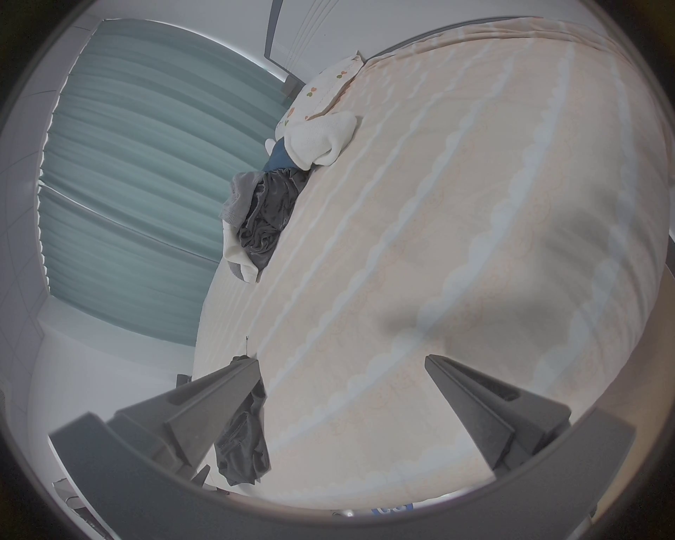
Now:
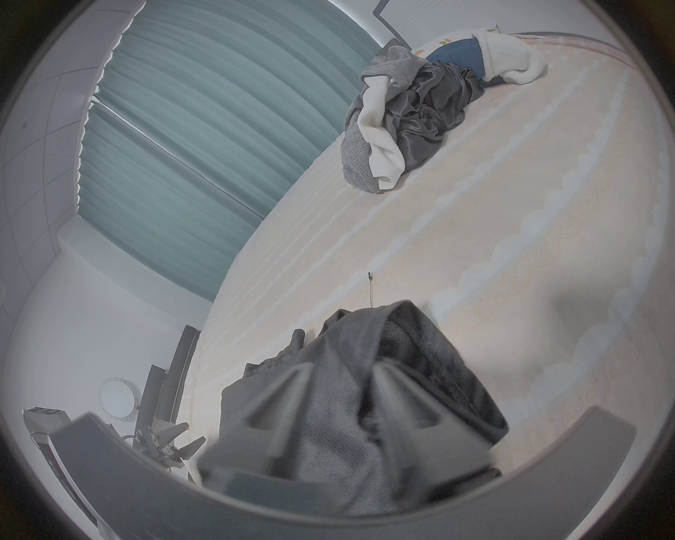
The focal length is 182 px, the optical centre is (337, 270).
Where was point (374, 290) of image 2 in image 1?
[247, 346]
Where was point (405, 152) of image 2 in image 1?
[254, 262]
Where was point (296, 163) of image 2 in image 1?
hidden
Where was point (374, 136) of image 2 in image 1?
[236, 259]
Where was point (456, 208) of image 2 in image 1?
[265, 306]
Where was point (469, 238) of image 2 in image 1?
[265, 325]
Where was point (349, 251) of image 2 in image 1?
[243, 322]
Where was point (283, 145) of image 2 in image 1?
[218, 195]
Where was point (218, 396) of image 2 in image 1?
hidden
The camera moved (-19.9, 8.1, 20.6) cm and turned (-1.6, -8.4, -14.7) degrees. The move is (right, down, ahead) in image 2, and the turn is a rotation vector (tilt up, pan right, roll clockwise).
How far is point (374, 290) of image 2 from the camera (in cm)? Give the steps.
In image 1: (247, 346)
Lens distortion: too large to triangulate
Depth by eye ~ 16.1 cm
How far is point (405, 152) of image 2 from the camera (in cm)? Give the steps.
In image 1: (254, 262)
Lens distortion: too large to triangulate
Depth by eye ~ 19.8 cm
